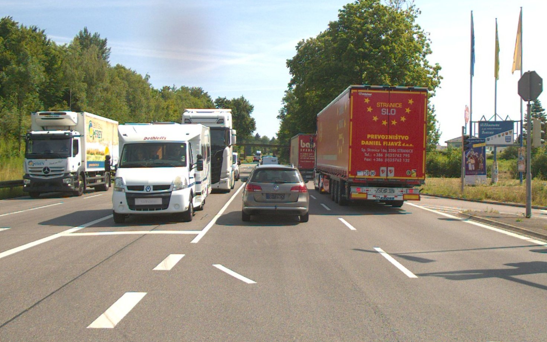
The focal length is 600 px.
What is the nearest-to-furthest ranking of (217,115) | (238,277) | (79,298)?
(79,298) < (238,277) < (217,115)

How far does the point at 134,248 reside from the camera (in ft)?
36.5

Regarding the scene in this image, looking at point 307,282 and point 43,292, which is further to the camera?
point 307,282

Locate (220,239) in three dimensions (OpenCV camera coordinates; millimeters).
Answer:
(-1096, 1340, 12469)

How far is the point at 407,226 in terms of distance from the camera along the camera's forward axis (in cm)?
1554

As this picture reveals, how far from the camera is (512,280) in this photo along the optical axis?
825 centimetres

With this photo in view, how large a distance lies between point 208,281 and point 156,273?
3.10 ft

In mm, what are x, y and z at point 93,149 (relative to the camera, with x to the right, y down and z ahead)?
(-9288, -1083, 31308)

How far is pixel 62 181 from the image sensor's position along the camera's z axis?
1130 inches

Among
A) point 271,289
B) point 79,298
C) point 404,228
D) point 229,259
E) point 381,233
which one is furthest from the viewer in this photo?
point 404,228

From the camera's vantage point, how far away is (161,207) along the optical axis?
1507 centimetres

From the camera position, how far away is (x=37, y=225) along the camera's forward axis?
53.2 feet

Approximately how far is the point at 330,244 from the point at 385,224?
4.77 metres

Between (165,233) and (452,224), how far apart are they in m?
7.89

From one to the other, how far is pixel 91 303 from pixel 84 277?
1.64 meters

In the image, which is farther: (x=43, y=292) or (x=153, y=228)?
(x=153, y=228)

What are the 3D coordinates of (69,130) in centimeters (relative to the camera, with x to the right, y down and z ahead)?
(-1022, -195, 3049)

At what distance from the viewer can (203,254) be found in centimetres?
1043

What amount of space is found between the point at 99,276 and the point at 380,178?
12.4 m

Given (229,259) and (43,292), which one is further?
(229,259)

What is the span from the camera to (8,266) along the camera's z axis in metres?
9.35

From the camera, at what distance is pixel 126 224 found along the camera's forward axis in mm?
15590

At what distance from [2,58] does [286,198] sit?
51.5m
